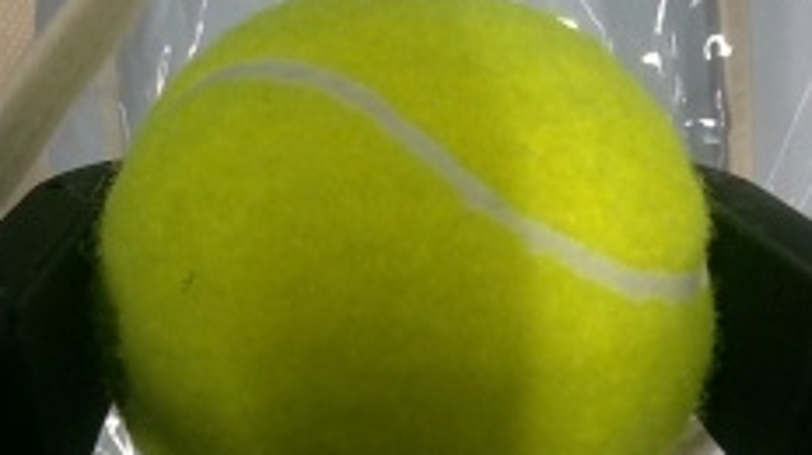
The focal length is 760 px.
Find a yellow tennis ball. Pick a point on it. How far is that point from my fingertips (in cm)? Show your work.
Where the fingertips would meet: at (391, 271), depth ~ 11.2 cm
Yellow tennis ball: at (407, 218), depth ~ 6.7 cm
Forward = object depth - fingertip depth = 6.7 - 11.2 = -4.5 cm
Right of the fingertips ~ -0.2 cm
Down from the fingertips ~ -0.7 cm
Distance = sqrt(forward**2 + right**2 + down**2) = sqrt((-4.5)**2 + (-0.2)**2 + (-0.7)**2) = 4.6 cm
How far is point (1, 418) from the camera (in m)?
0.072
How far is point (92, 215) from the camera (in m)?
0.090
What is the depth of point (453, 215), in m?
0.067
